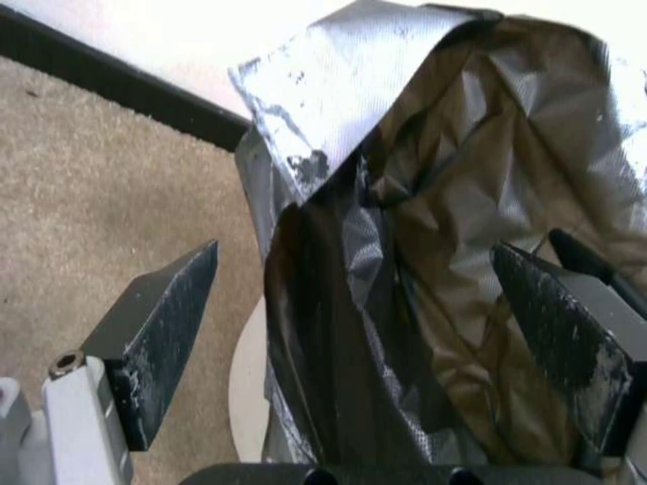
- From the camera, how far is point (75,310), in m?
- 0.33 m.
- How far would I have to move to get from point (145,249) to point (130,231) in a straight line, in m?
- 0.02 m.
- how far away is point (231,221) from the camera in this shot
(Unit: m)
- 0.46 m.
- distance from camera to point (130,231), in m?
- 0.38 m.
